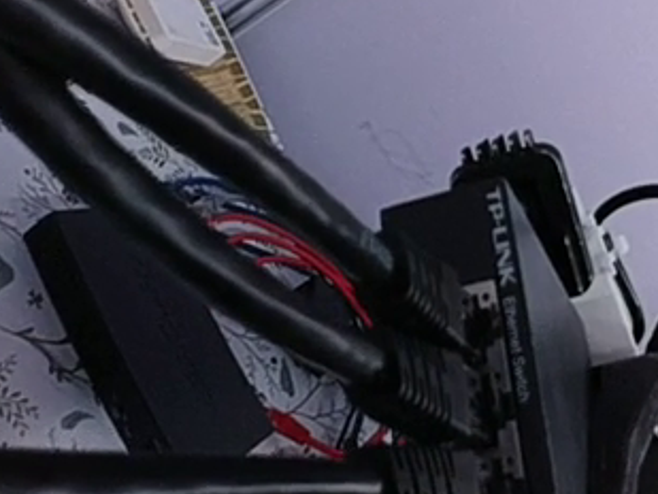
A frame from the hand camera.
### For this photo, is pixel x=360, y=28 or pixel x=648, y=456 closer to the camera? Answer in a sentence.
The closer one is pixel x=648, y=456.

### For this photo, is pixel x=382, y=409 or pixel x=22, y=262 closer to the camera? Answer in a sentence.
The closer one is pixel x=382, y=409.

### For this photo, is pixel x=501, y=348 or pixel x=28, y=460 closer to the camera? Answer in a sentence.
The closer one is pixel x=28, y=460.

### Along the viewing direction, how far away is pixel x=407, y=224 (centimeters)? Tell me briefly.
Roughly 13.5 cm from the viewpoint.

### Could you work out the distance between pixel x=501, y=348 and pixel x=407, y=224 (centimeters)? Tell me briefly.
Just about 3.1 cm.

